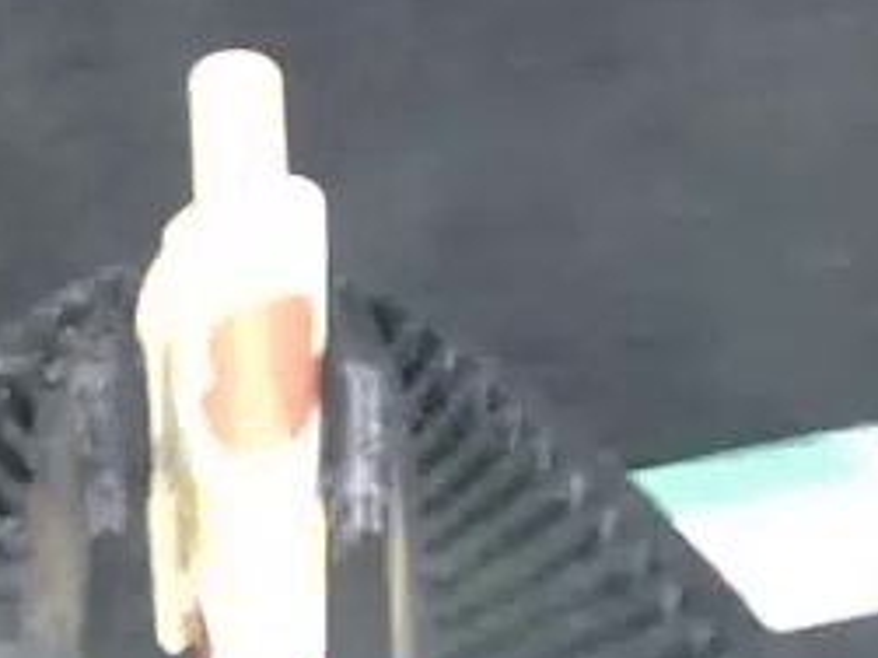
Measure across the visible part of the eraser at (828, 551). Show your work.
Real span ≈ 2.4 cm
Endpoints: (806, 439), (842, 621)
Apparent span = √((842 - 806)² + (621 - 439)²) = 186 px
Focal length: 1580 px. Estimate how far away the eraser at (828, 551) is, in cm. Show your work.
Distance from the camera = focal length × real span / apparent span = 1580 × 2.4 / 186 = 20.4 cm
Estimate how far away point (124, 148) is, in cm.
19.0
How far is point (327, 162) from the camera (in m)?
0.194
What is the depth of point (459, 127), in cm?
19.5
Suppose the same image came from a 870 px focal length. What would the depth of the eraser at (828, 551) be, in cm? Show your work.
Distance from the camera = focal length × real span / apparent span = 870 × 2.4 / 186 = 11.2 cm
